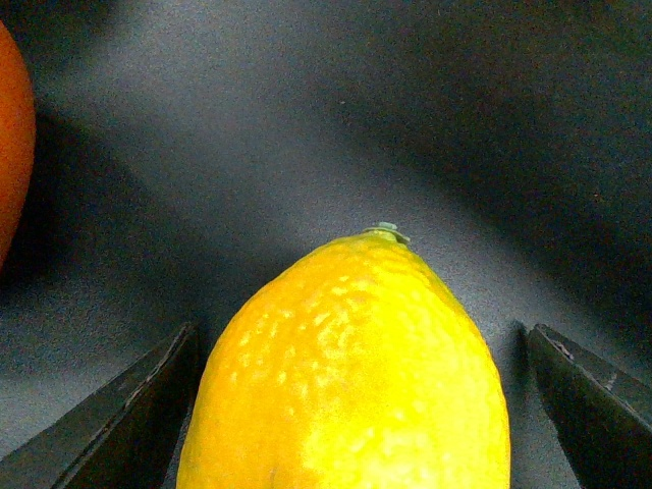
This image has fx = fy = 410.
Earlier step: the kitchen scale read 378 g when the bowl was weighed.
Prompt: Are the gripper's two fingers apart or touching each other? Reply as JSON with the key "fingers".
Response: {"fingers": "apart"}

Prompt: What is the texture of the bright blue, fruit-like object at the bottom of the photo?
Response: The fruit-like object is yellow rather than blue, and its surface looks bumpy and dimpled.

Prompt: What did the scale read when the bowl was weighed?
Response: The scale read 378 g.

Prompt: Depth estimate for the lemon @ x=351, y=368, please. Measure in inches. Answer in a sentence.
Response: It's 2.4 inches away.

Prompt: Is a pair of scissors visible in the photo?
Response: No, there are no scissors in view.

